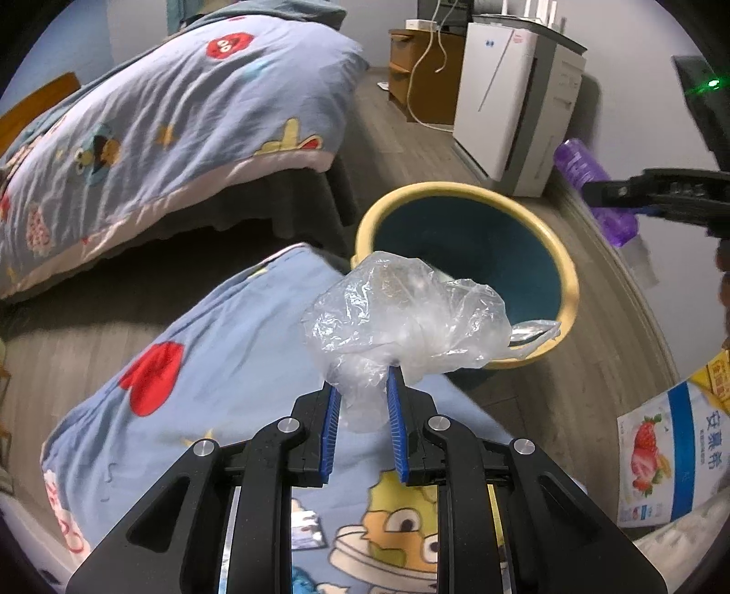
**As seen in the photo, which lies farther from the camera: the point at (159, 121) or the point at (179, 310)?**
point at (179, 310)

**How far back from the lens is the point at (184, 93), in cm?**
26

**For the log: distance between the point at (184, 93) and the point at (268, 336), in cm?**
38

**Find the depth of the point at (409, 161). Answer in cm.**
90

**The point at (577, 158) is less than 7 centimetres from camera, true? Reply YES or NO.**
NO

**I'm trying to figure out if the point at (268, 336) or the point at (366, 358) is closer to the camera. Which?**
point at (366, 358)

